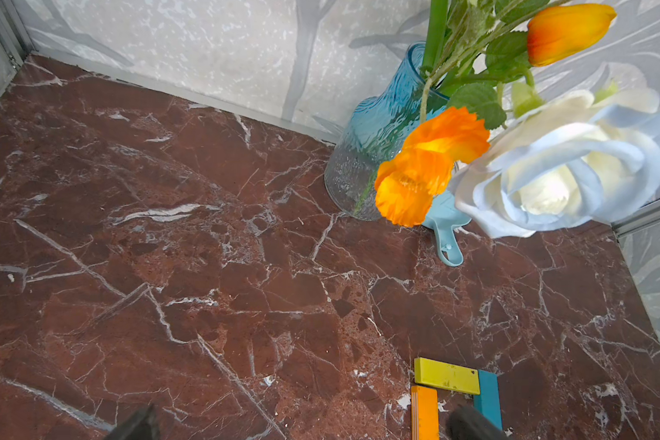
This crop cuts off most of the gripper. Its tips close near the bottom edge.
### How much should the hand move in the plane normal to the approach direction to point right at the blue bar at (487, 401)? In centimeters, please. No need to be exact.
right by 24 cm, then down by 24 cm

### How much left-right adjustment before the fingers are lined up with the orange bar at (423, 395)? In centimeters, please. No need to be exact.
right by 15 cm

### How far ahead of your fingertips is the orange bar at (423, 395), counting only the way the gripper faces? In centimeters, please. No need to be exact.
19 cm

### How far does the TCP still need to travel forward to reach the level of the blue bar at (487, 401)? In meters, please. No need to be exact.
0.20 m

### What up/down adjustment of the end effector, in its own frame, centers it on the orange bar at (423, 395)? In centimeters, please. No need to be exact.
down by 22 cm

